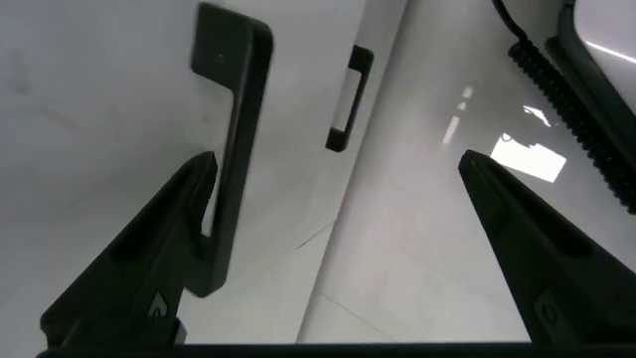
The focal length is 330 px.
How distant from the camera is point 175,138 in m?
0.142

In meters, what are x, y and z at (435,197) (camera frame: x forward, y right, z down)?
(0.462, 0.166, 0.018)

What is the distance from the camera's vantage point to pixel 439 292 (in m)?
0.491

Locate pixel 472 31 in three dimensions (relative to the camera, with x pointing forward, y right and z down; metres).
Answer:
(0.399, 0.189, -0.189)

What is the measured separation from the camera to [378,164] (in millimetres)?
489

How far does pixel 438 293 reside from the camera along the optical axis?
1.612ft

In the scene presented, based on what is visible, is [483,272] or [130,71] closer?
[130,71]

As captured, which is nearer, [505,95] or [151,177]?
[151,177]

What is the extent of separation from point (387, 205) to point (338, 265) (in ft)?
0.456

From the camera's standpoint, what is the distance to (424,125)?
0.449 meters

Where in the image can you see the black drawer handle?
[234,149]

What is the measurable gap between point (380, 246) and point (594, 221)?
27.1cm

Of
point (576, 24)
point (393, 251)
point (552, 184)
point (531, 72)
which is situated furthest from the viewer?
point (393, 251)

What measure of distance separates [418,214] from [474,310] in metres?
0.163

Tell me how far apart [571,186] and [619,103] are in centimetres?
21.5

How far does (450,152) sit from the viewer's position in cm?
44.1

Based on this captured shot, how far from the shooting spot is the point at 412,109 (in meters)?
0.451

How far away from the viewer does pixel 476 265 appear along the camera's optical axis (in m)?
0.456
